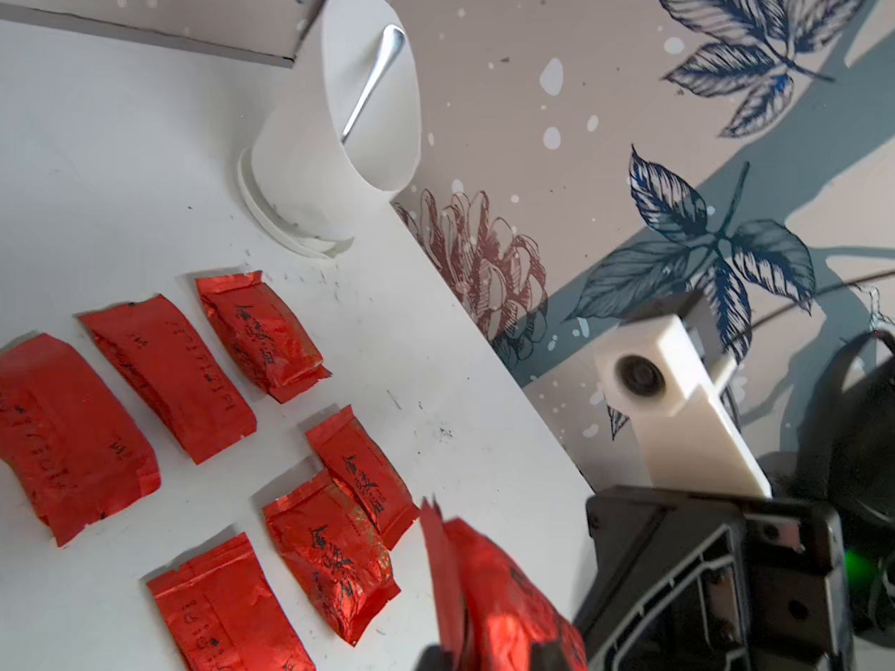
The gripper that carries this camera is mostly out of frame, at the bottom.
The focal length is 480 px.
[INFO] gap fingertips the red foil tea bag at pixel (32, 403): 26.6 centimetres.
